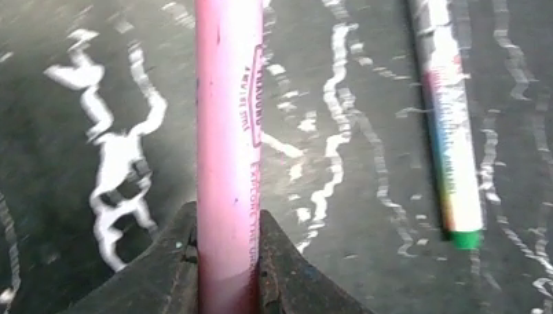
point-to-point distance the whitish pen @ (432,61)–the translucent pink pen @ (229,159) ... 11.5 cm
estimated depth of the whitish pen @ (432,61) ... 19.5 cm
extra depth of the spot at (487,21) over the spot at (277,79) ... 2.8 cm
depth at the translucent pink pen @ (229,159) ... 10.1 cm
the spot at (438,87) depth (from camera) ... 19.7 cm
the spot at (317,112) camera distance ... 18.9 cm
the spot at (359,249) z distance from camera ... 20.3 cm
